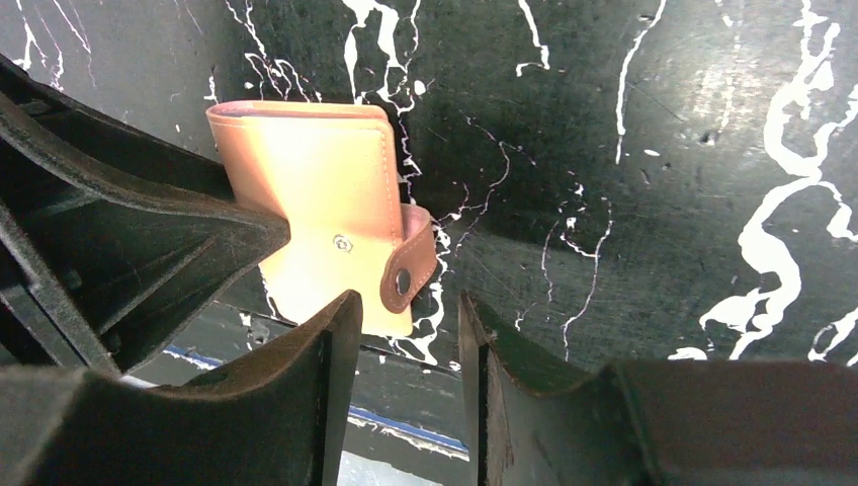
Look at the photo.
The card holder near (308,152), relative to the gripper: left side or right side? Answer in JSON. -> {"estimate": "left"}
How far must I push the gripper forward so the fingertips line up with the card holder near (308,152) (centimeters)? Round it. Answer in JSON. -> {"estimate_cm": 5}
